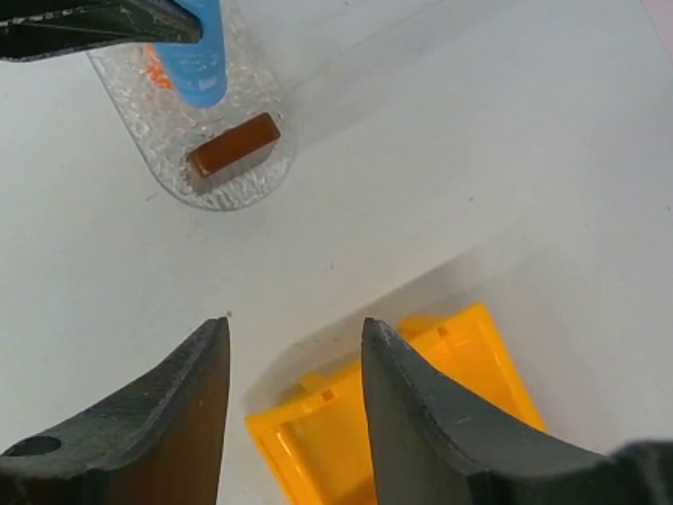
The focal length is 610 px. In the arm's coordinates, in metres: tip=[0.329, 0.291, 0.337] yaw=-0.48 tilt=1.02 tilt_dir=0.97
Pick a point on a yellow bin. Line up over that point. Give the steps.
Yellow bin: pixel (312, 440)
Where the gripper would land: (219, 330)
Gap right in the picture ≈ 0.071 m
Gap up in the picture ≈ -0.082 m
Picture right, in the arm's axes = (cos(yaw), sin(yaw)) = (cos(-0.48), sin(-0.48)) = (0.887, -0.462)
Picture up, in the arm's axes = (-sin(yaw), cos(yaw)) = (0.462, 0.887)
Move = gap right × picture right + gap up × picture up = 0.071 × (0.887, -0.462) + (-0.082) × (0.462, 0.887) = (0.025, -0.106) m
Goal = tip + move = (0.329, 0.291) + (0.025, -0.106) = (0.354, 0.185) m
Length of the move = √(0.025² + (-0.106)²) = 0.109 m
Lined up to begin with (within 0.02 m)? 0.109 ≥ 0.02, so no
